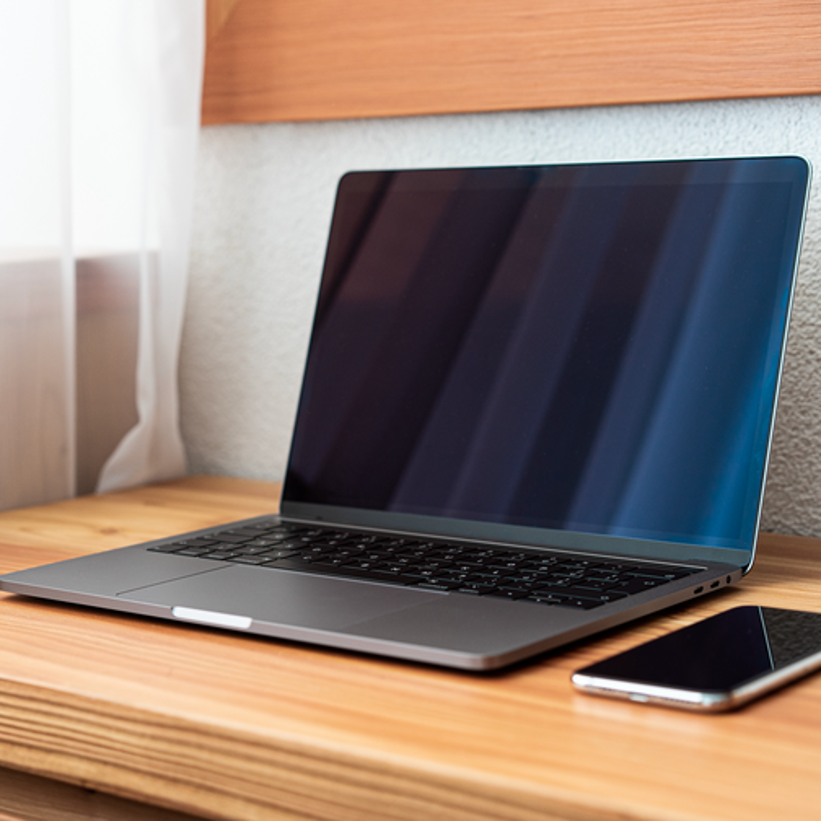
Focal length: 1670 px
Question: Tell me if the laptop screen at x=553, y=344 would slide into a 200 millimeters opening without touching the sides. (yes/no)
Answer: No

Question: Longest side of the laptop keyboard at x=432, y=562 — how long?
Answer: Probably 268 millimeters.

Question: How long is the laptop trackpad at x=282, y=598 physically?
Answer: Best guess, 145 millimeters.

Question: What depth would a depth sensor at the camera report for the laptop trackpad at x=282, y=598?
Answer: Roughly 763 millimeters from the viewpoint.

